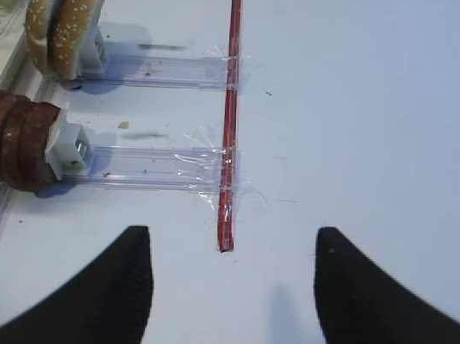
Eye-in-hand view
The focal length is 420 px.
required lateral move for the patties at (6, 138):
left
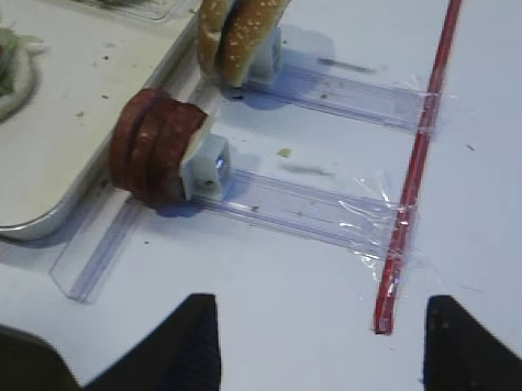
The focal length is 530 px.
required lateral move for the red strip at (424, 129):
right
